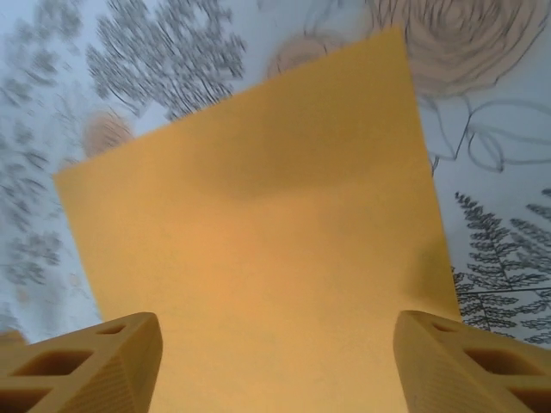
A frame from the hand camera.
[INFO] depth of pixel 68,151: 179 millimetres
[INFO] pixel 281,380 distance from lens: 141 millimetres
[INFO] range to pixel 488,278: 92 millimetres
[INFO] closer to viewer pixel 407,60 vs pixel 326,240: pixel 407,60
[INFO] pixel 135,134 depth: 149 millimetres
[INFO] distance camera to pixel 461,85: 84 millimetres
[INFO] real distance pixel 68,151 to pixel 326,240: 149 millimetres
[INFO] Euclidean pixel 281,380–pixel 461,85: 126 millimetres
